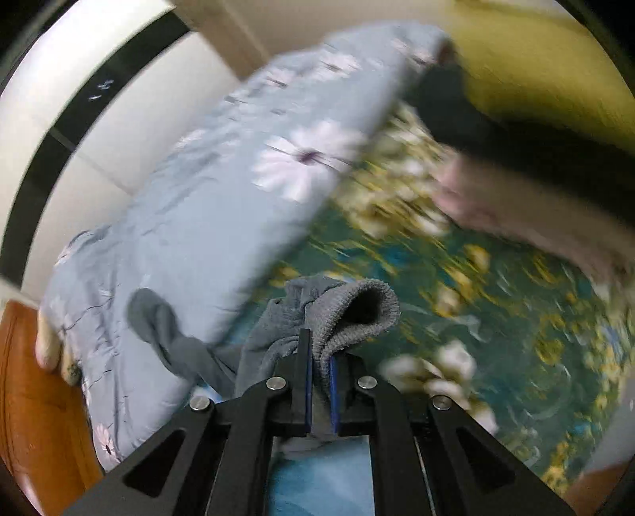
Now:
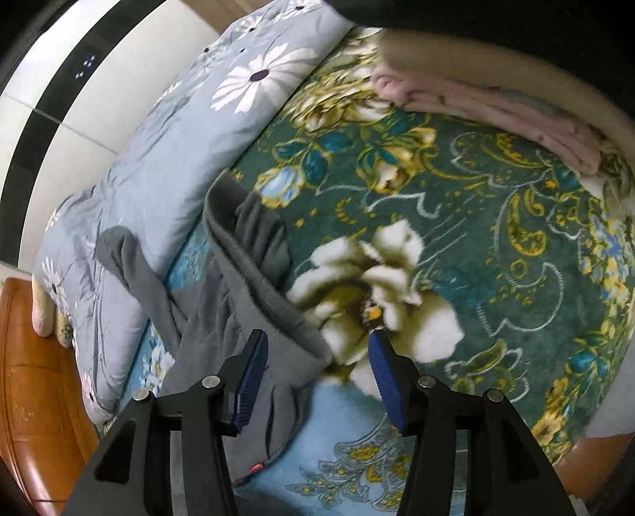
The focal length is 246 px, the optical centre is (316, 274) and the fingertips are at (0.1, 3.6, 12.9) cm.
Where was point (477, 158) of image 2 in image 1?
[518, 281]
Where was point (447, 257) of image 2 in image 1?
[491, 372]
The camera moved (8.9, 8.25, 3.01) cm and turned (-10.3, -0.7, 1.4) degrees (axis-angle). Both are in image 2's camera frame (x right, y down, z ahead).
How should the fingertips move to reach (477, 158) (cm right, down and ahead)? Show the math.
Same point in image 1: (518, 281)
Lens distortion: too large to triangulate
Depth ≈ 19.1 cm
Right of the camera ≈ 16.5 cm
Down from the camera ≈ -12.0 cm
Offset = (right, down, depth) - fingertips = (16.5, -12.0, 19.1) - (0.1, 3.6, 12.9) = (16.4, -15.6, 6.2) cm
Would the fingertips close on that exact spot? no
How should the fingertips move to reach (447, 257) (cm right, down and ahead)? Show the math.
Same point in image 1: (491, 372)
Lens distortion: too large to triangulate
Depth ≈ 19.5 cm
Right of the camera ≈ 11.6 cm
Down from the camera ≈ -1.5 cm
Offset = (right, down, depth) - fingertips = (11.6, -1.5, 19.5) - (0.1, 3.6, 12.9) = (11.5, -5.1, 6.6) cm
Would the fingertips close on that exact spot? no
